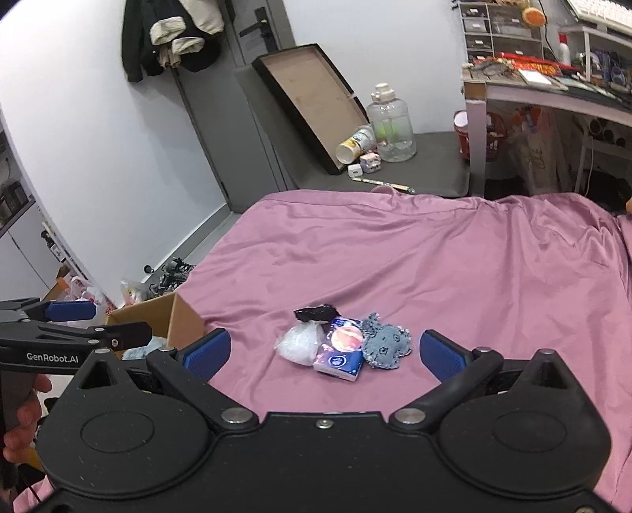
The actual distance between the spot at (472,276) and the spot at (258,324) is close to 0.323 m.
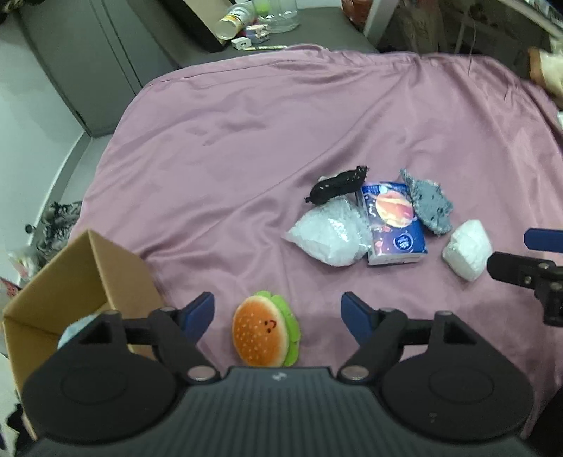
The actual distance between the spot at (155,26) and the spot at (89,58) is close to 0.775 m.
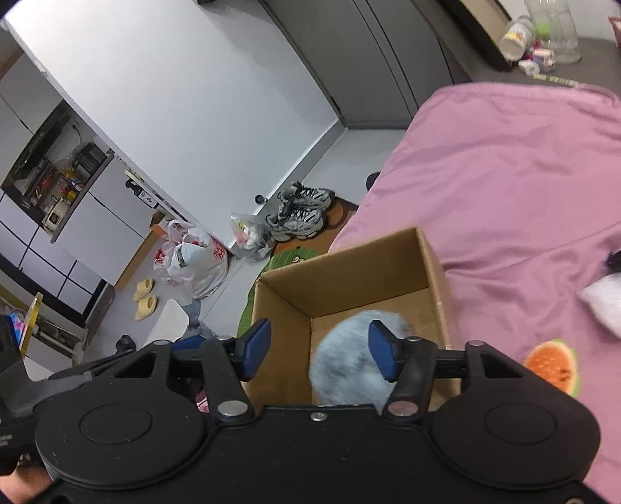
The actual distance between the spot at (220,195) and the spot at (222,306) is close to 0.495 m.
